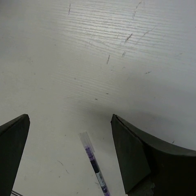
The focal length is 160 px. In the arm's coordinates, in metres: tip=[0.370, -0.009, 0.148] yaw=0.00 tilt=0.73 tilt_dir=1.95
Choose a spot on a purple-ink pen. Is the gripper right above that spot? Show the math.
Purple-ink pen: at (93, 165)
Going straight down, the gripper lands at: (98, 93)
Offset right in the image ~ -0.004 m
Offset up in the image ~ -0.140 m
Image right, in the arm's axes = (cos(yaw), sin(yaw)) = (cos(0.00), sin(0.00)) = (1.000, 0.000)
Image up, in the arm's axes = (-sin(yaw), cos(yaw)) = (0.000, 1.000)
Move = offset right * image right + offset up * image up = -0.004 * (1.000, 0.000) + (-0.140) * (0.000, 1.000) = (-0.004, -0.140) m
Target = tip + move = (0.370, -0.009) + (-0.004, -0.140) = (0.366, -0.149) m
Distance to move = sqrt((-0.004)**2 + (-0.140)**2) = 0.140 m
Lined up (within 0.02 m)? 0.140 >= 0.02, so no
